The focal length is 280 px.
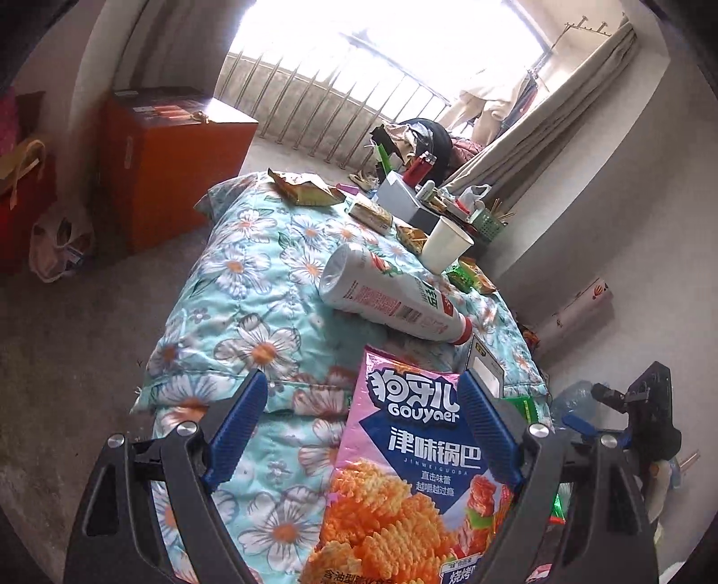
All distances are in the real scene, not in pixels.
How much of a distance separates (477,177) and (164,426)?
1620 mm

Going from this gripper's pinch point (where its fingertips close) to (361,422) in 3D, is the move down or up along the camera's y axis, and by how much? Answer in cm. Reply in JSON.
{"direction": "down", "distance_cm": 4.9}

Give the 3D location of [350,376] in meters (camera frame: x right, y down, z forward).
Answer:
(-0.008, 0.066, 0.240)

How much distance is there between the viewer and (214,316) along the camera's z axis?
202mm

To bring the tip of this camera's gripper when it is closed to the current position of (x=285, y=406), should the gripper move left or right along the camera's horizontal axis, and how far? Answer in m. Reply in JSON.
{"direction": "left", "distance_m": 0.055}

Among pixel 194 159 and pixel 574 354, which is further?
pixel 574 354

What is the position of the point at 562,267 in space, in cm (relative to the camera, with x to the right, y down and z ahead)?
(133.9, -23.0, 144.9)

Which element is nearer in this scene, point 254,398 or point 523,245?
point 254,398

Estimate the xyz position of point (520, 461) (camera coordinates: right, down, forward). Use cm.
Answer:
(4.7, 4.6, 6.0)

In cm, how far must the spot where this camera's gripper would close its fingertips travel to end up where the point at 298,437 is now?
9.4

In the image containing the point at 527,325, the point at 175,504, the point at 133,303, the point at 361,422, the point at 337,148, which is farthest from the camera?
the point at 337,148

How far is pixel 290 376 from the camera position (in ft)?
0.69

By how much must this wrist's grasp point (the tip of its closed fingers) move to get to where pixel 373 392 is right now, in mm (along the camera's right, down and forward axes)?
(11, 33, 68)

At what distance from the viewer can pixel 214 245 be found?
0.27 metres

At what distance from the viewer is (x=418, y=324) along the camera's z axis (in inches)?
11.25

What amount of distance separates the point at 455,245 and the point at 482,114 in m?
1.95

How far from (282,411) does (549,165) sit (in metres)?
1.74

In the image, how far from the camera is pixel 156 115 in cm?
48.3

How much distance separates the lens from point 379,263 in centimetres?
25.8

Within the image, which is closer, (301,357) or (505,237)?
(301,357)

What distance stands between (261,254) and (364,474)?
22.3cm

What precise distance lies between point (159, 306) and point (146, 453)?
0.76m

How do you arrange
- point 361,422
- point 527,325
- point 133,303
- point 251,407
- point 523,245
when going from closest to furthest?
point 251,407, point 361,422, point 133,303, point 523,245, point 527,325

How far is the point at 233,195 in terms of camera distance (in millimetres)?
421

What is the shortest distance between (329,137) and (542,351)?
2.24 meters

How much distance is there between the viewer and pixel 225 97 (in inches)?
57.64

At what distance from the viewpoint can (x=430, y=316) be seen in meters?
0.28
